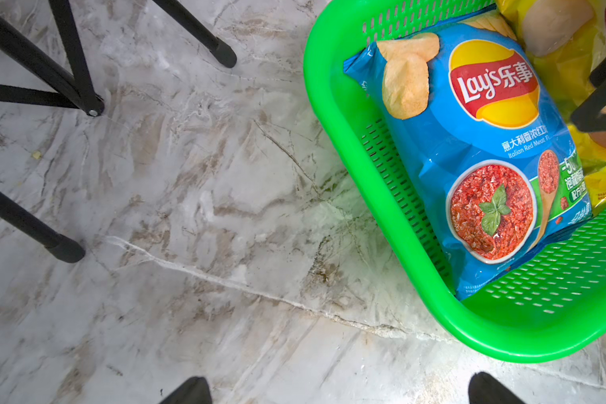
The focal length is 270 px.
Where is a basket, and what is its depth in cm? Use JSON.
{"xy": [538, 314], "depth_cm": 17.5}
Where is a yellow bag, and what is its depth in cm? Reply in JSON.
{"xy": [570, 22], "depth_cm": 20.0}
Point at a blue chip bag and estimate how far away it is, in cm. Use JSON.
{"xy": [482, 139], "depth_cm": 18.9}
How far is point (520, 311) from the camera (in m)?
0.185
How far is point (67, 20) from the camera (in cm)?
19.0
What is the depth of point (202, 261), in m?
0.251
